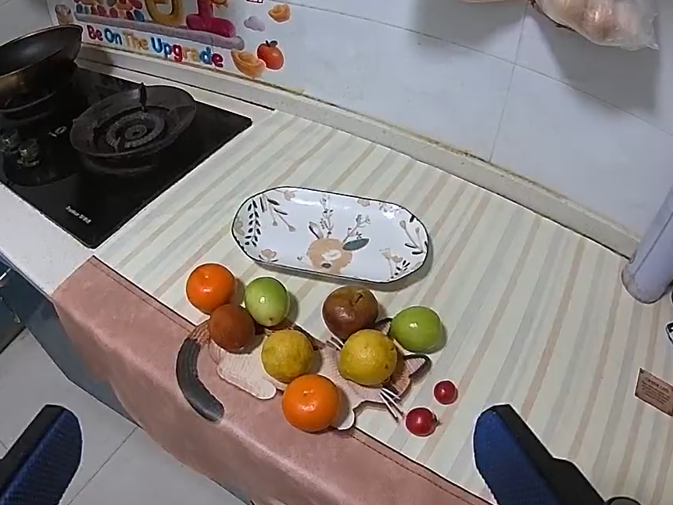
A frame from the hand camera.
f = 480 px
Real-world size check: the green fruit seen at <417, 327> or the floral plate seen at <317, 232>, which is smaller?

The green fruit.

Going by the image alone, is the floral plate seen at <317, 232> on the right or the left of the frying pan seen at <0, 80>?

Right.

Looking through the camera, how would the frying pan seen at <0, 80> have to move, left/right, up/down and forward/back, to end up at the green fruit seen at <417, 327>? [cm]

75.9 cm to the right; 47.4 cm down; 31.9 cm back.

To head to the floral plate seen at <317, 232>, should the green fruit seen at <417, 327> move down or up in the image?

Up.

